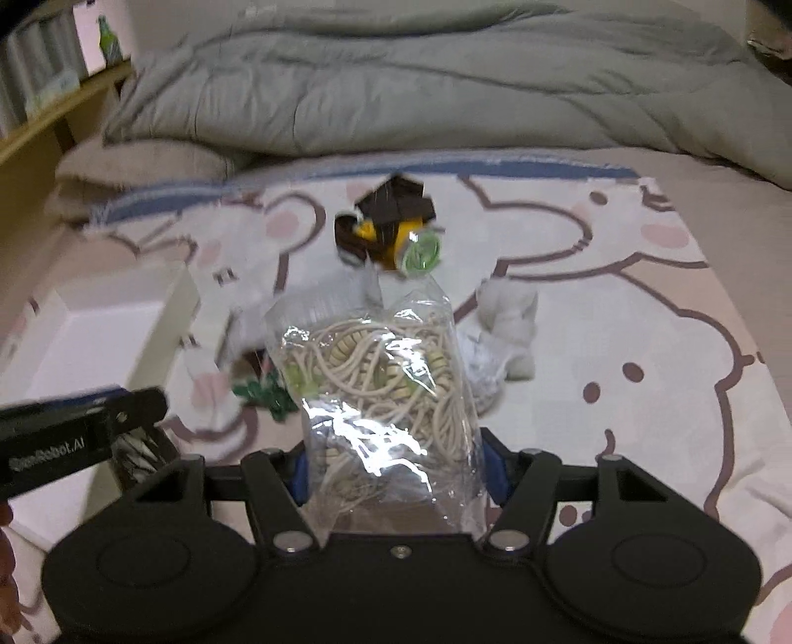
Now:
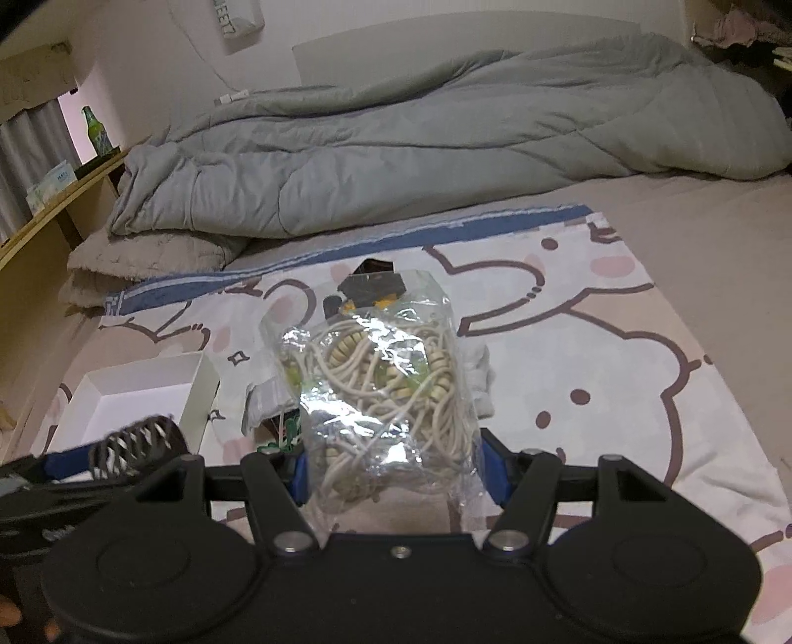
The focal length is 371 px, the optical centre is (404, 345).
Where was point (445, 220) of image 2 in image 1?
[481, 155]
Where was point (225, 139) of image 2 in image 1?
[245, 48]
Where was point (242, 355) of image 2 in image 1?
[230, 274]
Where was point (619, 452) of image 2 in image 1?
[672, 444]
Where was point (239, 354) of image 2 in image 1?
[226, 272]
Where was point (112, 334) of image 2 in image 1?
[92, 245]
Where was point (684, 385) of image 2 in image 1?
[737, 380]
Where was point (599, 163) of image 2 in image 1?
[648, 133]
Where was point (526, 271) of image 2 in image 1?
[572, 222]
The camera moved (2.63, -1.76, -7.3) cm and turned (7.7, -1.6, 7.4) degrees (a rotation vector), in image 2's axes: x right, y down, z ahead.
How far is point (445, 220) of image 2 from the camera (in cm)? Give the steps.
Match in image 1: (481, 155)
Lens distortion: too large to triangulate
Estimated depth ≈ 60.4 cm
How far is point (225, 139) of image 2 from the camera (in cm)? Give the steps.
Match in image 1: (245, 48)
Lens distortion: too large to triangulate
Estimated depth ≈ 69.0 cm
